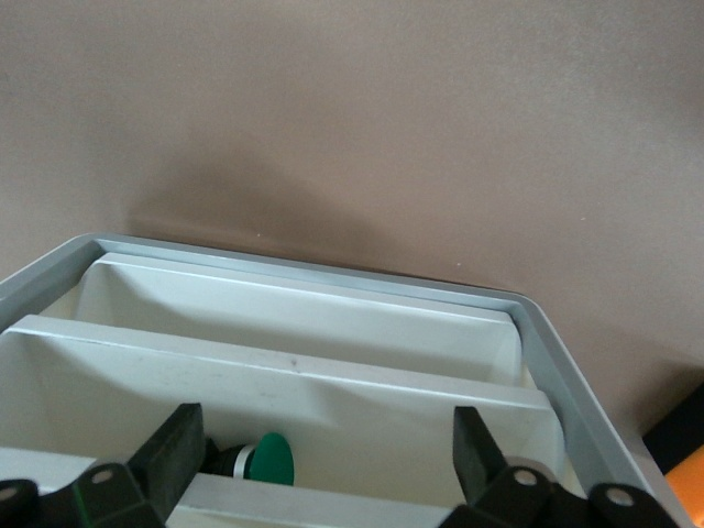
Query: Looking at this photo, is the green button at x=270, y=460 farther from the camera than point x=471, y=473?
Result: yes
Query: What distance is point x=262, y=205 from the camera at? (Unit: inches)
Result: roughly 10.1 inches
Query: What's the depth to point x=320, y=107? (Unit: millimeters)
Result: roughly 227 millimeters
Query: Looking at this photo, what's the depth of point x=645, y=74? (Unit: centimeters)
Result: roughly 20.6 centimeters
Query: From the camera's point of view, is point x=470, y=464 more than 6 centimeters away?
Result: yes
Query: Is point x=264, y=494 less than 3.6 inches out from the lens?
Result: no
